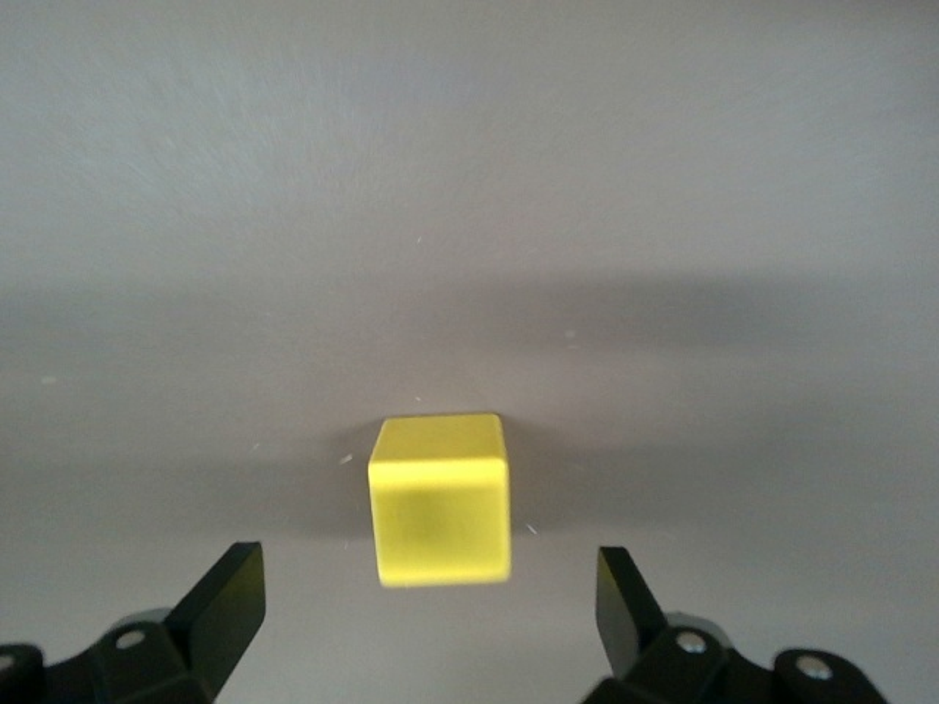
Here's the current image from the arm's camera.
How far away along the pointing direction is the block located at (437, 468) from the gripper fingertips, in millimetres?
40
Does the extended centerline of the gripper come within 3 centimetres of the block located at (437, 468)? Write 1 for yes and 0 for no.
1
